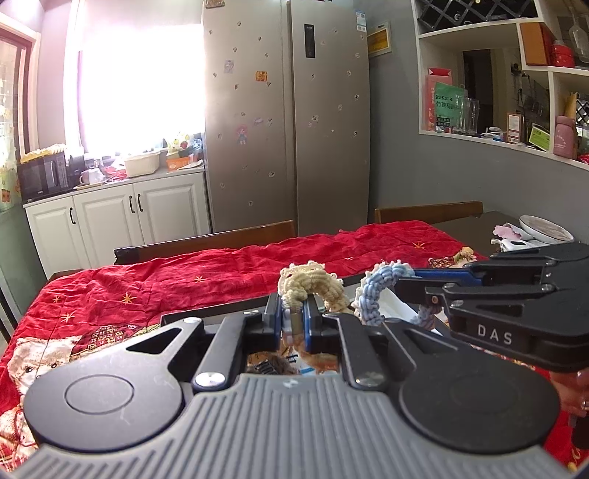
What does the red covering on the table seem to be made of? Fabric
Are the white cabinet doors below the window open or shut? Shut
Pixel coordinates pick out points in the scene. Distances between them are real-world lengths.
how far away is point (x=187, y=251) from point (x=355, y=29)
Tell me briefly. Just about 1455 millimetres.
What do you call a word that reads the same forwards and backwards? A palindrome
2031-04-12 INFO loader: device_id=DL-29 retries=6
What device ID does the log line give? The device ID is DL-29.
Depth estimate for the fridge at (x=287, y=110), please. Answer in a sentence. The fridge at (x=287, y=110) sits about 1263 millimetres away.
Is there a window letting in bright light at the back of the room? Yes, there is a bright window at the back of the room.
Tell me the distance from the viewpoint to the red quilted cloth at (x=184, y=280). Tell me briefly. 446 millimetres.
